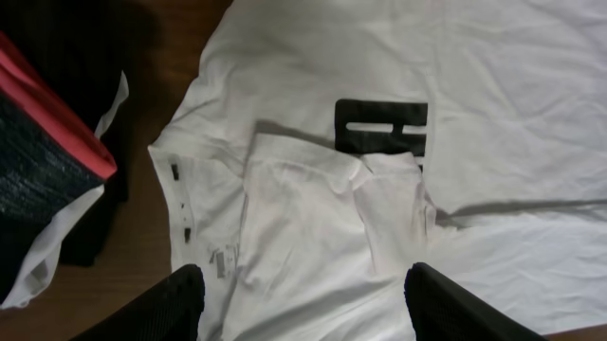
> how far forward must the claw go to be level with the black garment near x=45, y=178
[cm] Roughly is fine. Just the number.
6
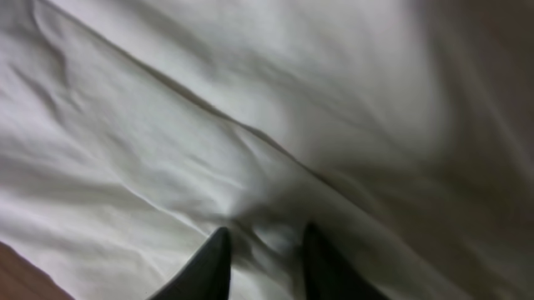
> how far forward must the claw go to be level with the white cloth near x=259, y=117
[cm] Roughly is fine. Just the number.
2
